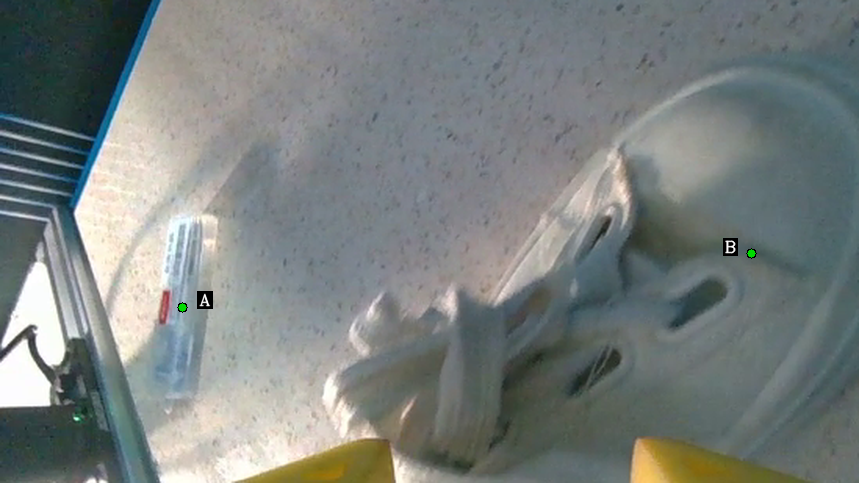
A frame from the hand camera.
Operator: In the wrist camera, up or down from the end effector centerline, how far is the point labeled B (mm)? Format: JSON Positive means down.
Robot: {"down_mm": -6}
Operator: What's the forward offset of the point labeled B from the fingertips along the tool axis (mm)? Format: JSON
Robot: {"result_mm": 60}
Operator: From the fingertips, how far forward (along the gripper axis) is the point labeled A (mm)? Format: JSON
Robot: {"result_mm": 278}
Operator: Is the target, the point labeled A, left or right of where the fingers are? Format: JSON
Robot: {"result": "left"}
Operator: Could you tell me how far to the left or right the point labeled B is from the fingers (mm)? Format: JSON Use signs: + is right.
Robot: {"right_mm": 57}
